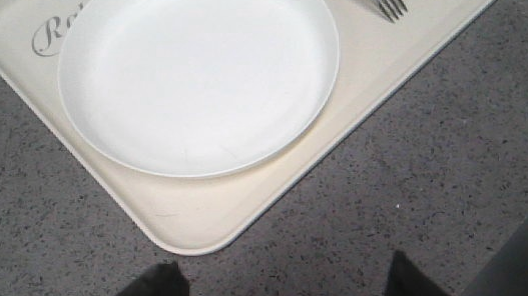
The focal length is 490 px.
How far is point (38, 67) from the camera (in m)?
0.349
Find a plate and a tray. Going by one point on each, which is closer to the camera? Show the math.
Plate: pixel (196, 71), depth ~ 33.8 cm
Tray: pixel (191, 216), depth ~ 29.5 cm
Depths: 29.5 < 33.8
Answer: tray
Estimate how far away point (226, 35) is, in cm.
35.1
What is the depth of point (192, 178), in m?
0.297
